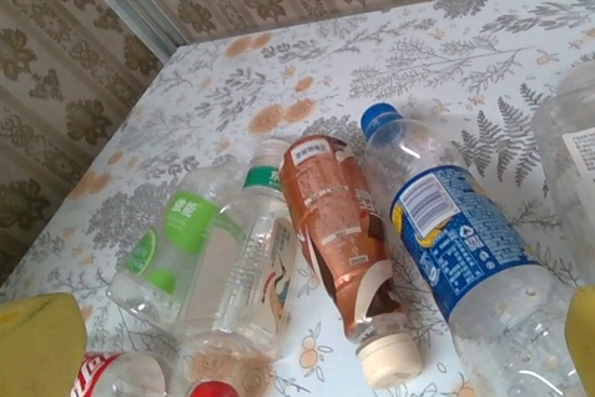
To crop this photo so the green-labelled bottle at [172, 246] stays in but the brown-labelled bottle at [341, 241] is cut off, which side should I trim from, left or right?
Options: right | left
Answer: right
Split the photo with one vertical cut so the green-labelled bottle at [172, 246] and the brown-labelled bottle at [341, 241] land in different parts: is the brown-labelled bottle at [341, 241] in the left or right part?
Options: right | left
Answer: right
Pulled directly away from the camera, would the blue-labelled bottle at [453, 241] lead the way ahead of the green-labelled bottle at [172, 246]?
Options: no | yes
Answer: no
